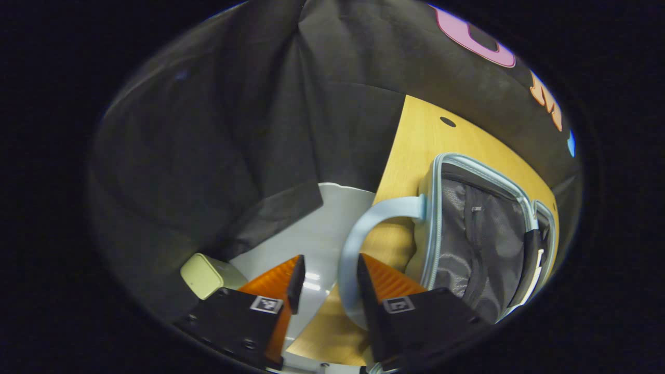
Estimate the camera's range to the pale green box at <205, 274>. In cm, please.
39.9 cm.
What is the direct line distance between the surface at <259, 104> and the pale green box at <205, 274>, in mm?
681 mm.
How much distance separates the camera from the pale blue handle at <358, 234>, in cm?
13.3 cm.
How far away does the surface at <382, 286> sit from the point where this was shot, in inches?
3.2 in.
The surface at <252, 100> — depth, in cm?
35.8 cm.
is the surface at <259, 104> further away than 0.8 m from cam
No.
